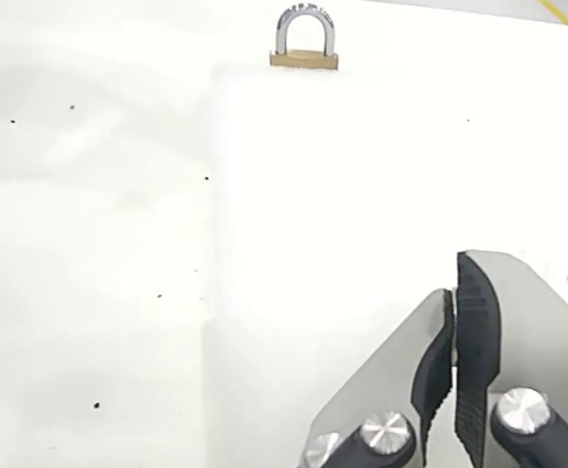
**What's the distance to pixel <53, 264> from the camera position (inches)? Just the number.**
10.6

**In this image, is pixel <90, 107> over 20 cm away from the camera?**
yes

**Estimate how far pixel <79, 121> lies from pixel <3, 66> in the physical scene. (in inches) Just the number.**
3.5

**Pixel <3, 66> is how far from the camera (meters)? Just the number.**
0.404

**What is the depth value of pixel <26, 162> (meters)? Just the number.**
0.326

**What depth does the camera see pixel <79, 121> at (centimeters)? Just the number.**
35.7

